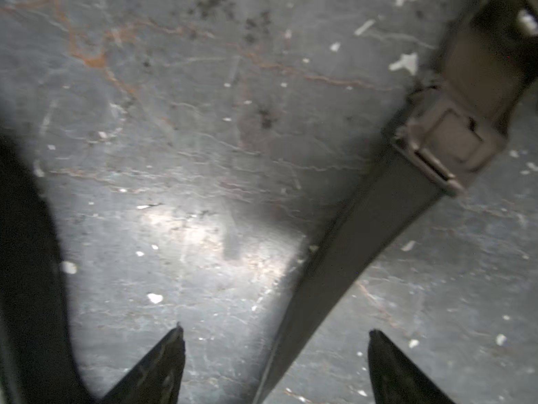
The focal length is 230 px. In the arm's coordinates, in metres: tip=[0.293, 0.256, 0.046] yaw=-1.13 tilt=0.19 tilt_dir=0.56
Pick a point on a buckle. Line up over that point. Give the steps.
Buckle: pixel (451, 161)
Going straight down, the gripper lands at: (285, 286)
Gap right in the image ≈ 0.069 m
Gap up in the image ≈ 0.066 m
Image right, in the arm's axes = (cos(yaw), sin(yaw)) = (cos(-1.13), sin(-1.13)) = (0.427, -0.904)
Image up, in the arm's axes = (-sin(yaw), cos(yaw)) = (0.904, 0.427)
Move = gap right · image right + gap up · image up = 0.069 · (0.427, -0.904) + 0.066 · (0.904, 0.427) = (0.089, -0.034) m
Target = tip + move = (0.293, 0.256) + (0.089, -0.034) = (0.382, 0.222) m
Distance to move = √(0.089² + (-0.034)²) = 0.095 m
Lined up before the move (within 0.02 m)? 0.095 ≥ 0.02, so no
